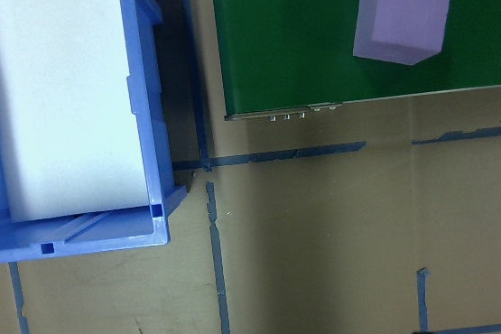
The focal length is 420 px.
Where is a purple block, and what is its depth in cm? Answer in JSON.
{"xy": [403, 11], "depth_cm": 33.6}
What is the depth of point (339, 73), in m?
0.395
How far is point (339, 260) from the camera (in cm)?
49.1
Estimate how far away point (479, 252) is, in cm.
49.0
